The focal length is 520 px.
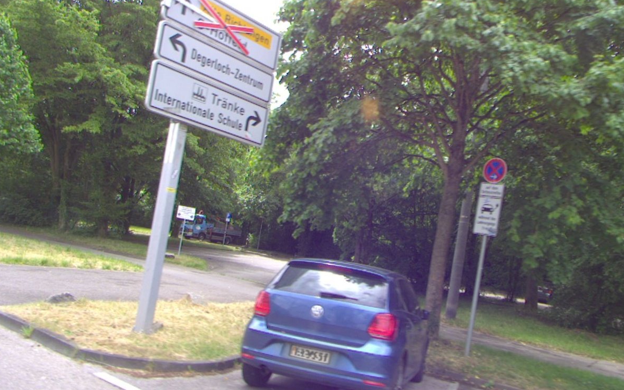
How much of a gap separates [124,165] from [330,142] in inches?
780

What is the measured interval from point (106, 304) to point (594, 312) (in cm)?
1345

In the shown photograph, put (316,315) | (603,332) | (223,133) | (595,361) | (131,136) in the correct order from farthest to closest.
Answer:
1. (131,136)
2. (603,332)
3. (595,361)
4. (223,133)
5. (316,315)

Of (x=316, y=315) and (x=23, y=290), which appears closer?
(x=316, y=315)

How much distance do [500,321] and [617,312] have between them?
3654 millimetres

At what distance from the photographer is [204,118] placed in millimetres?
6845

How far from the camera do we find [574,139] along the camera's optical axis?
26.3 feet

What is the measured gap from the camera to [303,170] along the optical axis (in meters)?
9.06

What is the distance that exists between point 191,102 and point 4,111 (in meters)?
12.9

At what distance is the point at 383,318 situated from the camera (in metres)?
4.90

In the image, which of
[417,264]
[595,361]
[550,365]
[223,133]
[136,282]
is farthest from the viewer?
[417,264]

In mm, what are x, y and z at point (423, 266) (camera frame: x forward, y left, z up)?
(22347, -4935, -3011)

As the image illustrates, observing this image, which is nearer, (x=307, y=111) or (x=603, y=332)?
(x=307, y=111)

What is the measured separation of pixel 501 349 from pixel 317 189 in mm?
4803

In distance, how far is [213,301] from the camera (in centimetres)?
1128

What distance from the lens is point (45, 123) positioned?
29.7 meters

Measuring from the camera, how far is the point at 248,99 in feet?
24.0

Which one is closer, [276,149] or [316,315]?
[316,315]

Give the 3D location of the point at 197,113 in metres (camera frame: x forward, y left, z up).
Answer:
(6.79, 1.42, 0.98)

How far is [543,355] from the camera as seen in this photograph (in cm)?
1080

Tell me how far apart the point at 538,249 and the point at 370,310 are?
13.3 ft

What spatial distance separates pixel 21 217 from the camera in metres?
28.4

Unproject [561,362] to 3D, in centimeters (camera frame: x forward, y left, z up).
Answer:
(1018, -520, -334)
